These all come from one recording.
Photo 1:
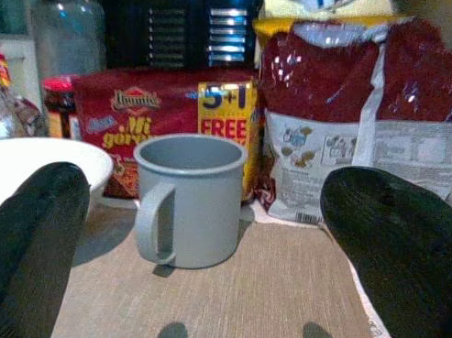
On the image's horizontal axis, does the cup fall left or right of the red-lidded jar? Right
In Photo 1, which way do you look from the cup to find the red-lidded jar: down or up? Up
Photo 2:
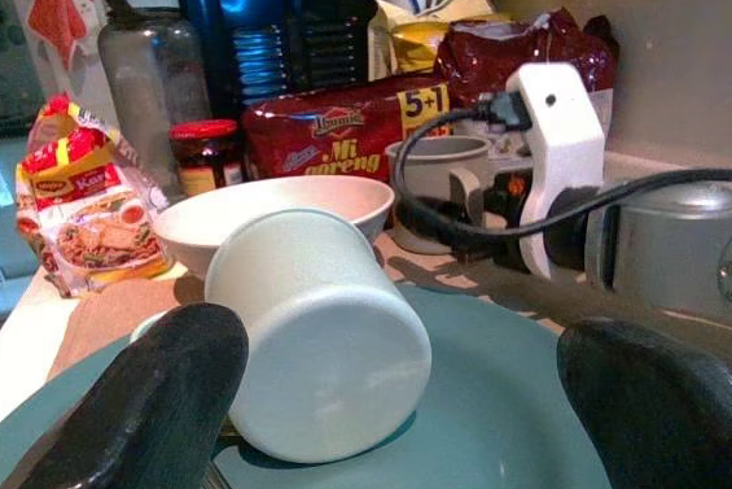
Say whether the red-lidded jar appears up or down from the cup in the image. Up
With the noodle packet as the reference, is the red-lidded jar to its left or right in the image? Right
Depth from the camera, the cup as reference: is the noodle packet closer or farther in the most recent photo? Farther
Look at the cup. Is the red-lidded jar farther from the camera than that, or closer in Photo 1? Farther
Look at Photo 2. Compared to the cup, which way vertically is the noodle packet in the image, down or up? Up
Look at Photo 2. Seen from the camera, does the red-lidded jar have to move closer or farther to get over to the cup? Closer
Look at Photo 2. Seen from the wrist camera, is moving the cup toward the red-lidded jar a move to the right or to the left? Left
